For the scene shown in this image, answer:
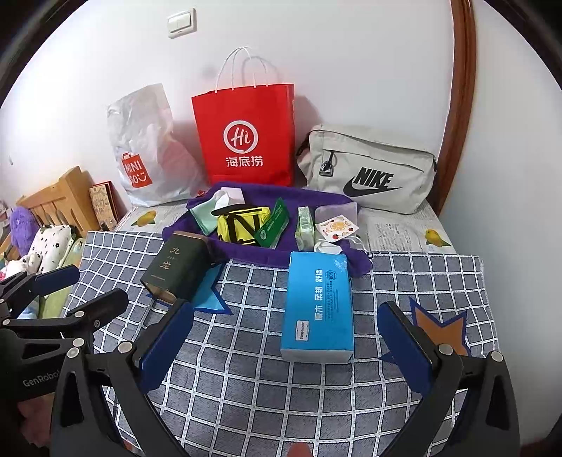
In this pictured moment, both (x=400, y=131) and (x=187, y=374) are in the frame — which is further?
(x=400, y=131)

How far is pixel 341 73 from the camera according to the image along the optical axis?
0.43 meters

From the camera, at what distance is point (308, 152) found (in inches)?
20.48

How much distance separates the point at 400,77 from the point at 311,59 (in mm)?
253

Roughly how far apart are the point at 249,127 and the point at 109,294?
1.468 feet

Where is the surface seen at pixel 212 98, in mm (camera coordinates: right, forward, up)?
(-166, 397, 321)

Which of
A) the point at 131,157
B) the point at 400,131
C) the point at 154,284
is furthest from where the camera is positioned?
the point at 400,131

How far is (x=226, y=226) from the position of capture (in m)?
0.39

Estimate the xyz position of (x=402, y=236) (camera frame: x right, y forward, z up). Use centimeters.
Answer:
(25.9, 43.4, 0.6)

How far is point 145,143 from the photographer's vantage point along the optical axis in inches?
15.45

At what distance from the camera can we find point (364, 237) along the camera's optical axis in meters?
0.44

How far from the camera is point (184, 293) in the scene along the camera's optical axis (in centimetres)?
30.5

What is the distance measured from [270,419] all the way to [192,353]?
0.15 meters

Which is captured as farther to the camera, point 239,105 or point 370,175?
point 370,175

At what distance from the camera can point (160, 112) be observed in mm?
377

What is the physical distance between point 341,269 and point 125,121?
54.9 cm

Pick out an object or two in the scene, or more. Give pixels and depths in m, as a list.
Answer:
- blue tissue pack [318, 309]: 0.258 m
- checked cloth [246, 387]: 0.235 m

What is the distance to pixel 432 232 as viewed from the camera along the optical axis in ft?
1.47
